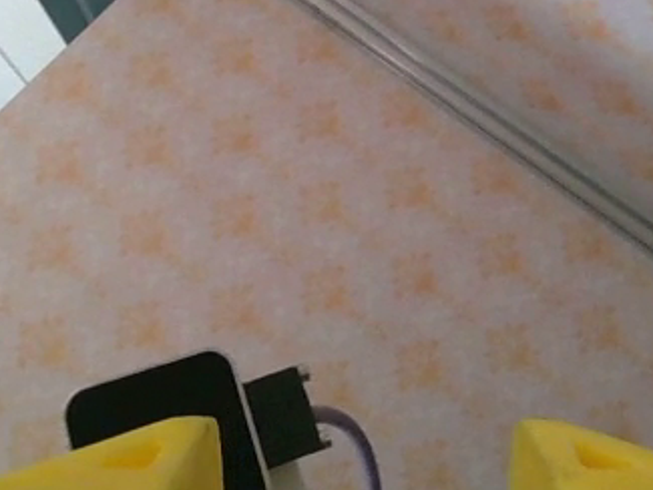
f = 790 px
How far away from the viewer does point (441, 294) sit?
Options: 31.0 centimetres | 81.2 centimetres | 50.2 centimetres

81.2 centimetres

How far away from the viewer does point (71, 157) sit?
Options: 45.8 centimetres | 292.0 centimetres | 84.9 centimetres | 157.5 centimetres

84.9 centimetres

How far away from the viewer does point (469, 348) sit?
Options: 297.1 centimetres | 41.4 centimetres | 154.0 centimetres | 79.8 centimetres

79.8 centimetres

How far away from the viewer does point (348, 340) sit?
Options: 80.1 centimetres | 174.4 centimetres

80.1 centimetres

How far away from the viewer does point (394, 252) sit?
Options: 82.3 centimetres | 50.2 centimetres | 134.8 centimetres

82.3 centimetres

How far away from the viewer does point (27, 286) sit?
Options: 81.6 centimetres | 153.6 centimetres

81.6 centimetres

